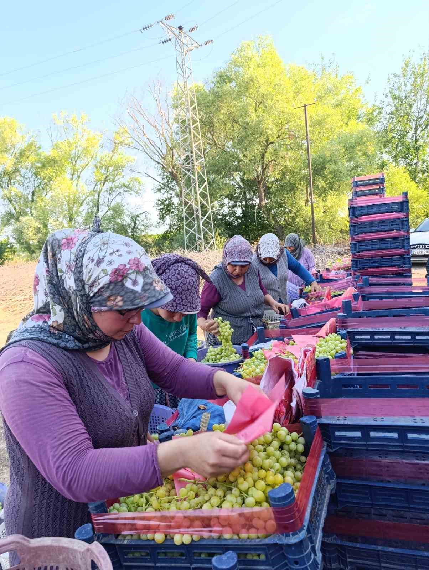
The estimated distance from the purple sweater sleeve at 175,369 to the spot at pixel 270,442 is 0.383 metres.
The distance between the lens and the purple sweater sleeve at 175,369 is 1.382 metres.
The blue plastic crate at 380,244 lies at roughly 3.494 metres from the camera.
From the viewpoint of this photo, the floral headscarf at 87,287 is 1.034 metres away.
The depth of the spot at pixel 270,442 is 1.093 metres.
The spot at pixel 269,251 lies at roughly 3.157 metres from the camera.
